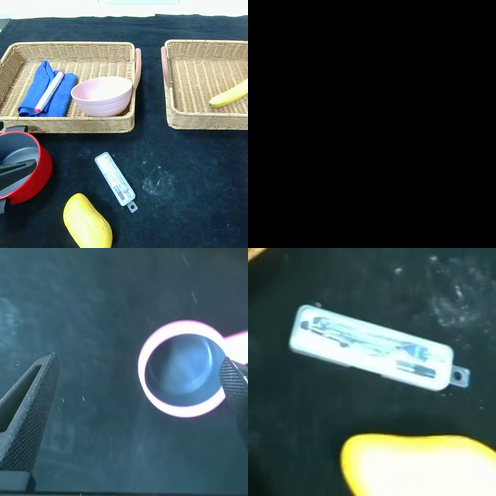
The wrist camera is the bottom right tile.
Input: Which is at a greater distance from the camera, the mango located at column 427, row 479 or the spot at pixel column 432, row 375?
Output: The spot at pixel column 432, row 375
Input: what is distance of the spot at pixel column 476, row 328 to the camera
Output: About 0.375 m
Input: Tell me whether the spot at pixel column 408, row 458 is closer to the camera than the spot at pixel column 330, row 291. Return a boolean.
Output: True
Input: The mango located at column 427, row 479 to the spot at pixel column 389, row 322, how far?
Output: About 0.132 m
